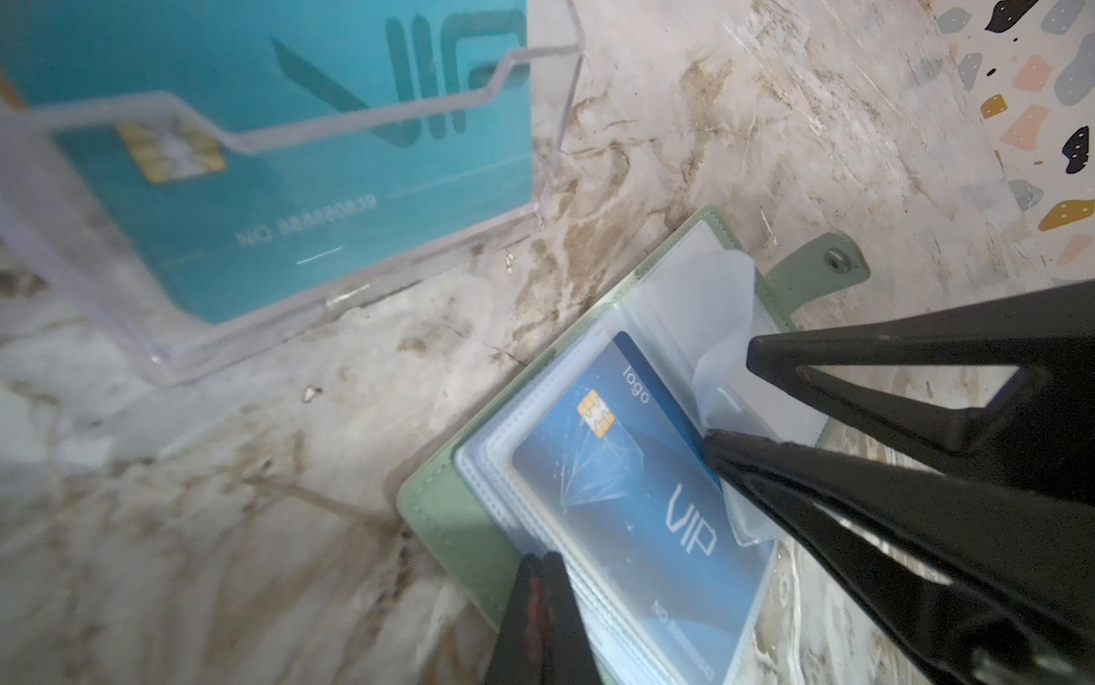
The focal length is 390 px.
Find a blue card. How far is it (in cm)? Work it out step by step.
Pixel: (613, 472)
Opposite edges: (564, 393), (739, 638)
Size in pixels = √((739 - 564)² + (638 - 393)²) = 301 px
Physical size ≈ 8.4 cm
Depth = focal length × physical size / size in pixels = 390 × 8.4 / 301 = 10.9 cm
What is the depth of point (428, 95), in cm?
8.3
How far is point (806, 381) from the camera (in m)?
0.126
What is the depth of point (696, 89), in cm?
18.8
